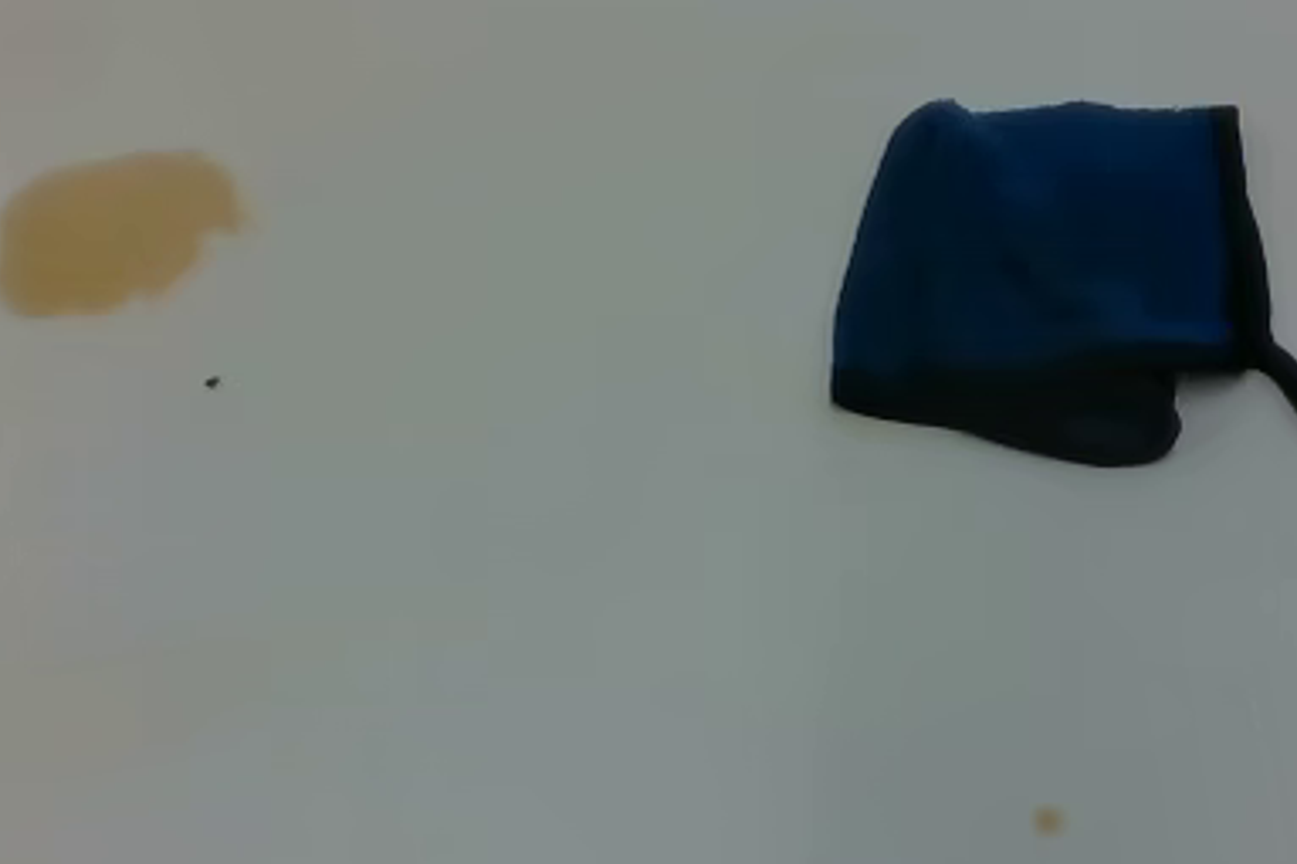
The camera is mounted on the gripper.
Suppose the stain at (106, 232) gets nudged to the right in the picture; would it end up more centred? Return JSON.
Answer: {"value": "yes"}
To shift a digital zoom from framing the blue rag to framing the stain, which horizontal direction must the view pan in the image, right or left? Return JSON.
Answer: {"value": "left"}
